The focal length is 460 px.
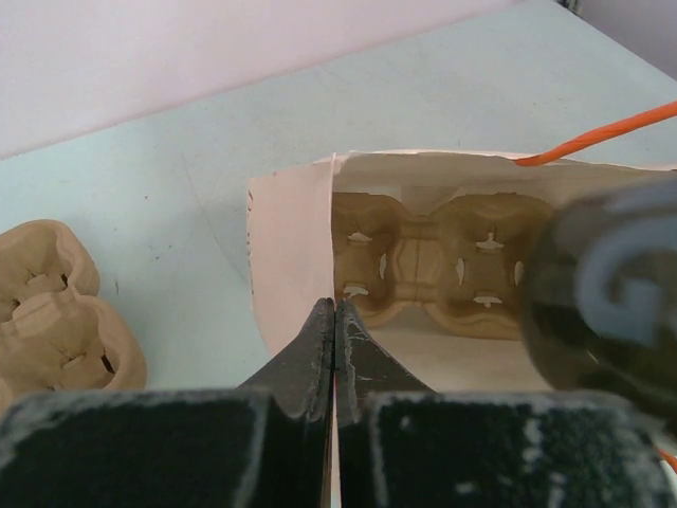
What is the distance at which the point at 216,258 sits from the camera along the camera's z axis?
48.8cm

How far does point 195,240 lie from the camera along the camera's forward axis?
1.650 feet

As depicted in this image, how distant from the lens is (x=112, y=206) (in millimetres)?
535

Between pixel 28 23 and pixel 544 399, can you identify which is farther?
pixel 28 23

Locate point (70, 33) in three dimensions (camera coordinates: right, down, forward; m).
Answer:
(-0.308, -0.253, 0.519)

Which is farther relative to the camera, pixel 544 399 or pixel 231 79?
pixel 231 79

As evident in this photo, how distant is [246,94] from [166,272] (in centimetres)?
30.1

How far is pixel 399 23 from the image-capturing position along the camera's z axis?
27.65 inches

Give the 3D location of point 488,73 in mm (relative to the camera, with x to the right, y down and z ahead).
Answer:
(218, -263, 659)

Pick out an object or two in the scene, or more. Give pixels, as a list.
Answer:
- tan paper bag (290, 243)
- brown moulded-pulp carrier (430, 265)

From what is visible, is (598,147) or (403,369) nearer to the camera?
(403,369)

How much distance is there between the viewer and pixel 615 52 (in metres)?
0.680

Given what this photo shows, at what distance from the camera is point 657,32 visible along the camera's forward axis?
2.294 ft

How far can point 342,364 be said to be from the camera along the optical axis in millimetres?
94

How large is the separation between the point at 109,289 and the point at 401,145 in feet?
1.243

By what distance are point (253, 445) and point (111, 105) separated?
0.673 m

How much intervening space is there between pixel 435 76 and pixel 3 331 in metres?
0.597

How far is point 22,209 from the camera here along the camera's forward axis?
538mm
